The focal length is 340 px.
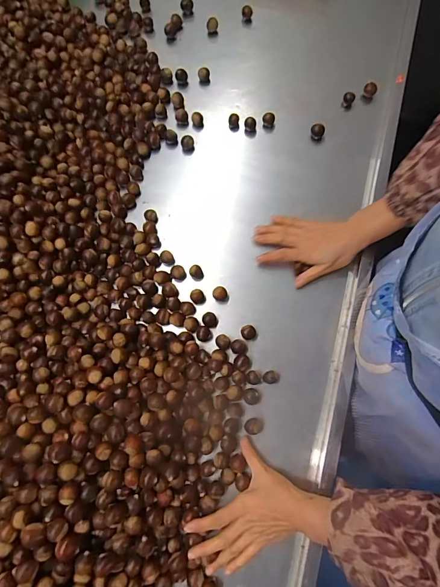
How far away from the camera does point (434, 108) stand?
49.26 inches

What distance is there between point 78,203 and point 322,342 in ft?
1.475

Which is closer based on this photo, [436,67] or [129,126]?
[129,126]

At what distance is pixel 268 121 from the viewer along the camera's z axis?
599 mm

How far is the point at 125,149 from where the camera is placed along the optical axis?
1.967ft

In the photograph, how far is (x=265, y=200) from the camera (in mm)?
579

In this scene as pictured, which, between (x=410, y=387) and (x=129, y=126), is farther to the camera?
(x=129, y=126)

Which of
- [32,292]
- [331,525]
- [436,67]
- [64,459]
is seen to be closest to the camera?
[331,525]

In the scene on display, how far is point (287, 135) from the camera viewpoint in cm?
60.5

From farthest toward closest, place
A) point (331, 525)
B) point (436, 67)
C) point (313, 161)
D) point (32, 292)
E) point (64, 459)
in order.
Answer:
point (436, 67) > point (313, 161) > point (32, 292) > point (64, 459) > point (331, 525)

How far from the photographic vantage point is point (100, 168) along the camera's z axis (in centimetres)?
59.1

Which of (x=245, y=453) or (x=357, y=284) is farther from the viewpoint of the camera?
(x=357, y=284)

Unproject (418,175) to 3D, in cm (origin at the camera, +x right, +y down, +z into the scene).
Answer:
(24.9, -14.9, 42.6)

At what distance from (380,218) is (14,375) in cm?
56.3

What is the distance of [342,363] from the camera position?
503mm

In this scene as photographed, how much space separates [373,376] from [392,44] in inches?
22.78

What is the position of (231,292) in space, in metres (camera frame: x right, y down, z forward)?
(0.018, -0.001, 0.544)

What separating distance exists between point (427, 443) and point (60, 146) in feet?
2.304

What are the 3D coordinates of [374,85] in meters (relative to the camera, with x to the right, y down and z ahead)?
(0.268, -0.361, 0.590)

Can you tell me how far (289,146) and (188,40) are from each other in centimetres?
31.3

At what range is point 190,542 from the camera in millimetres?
450

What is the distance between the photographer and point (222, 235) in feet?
1.882

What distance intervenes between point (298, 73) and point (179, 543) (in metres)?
0.790
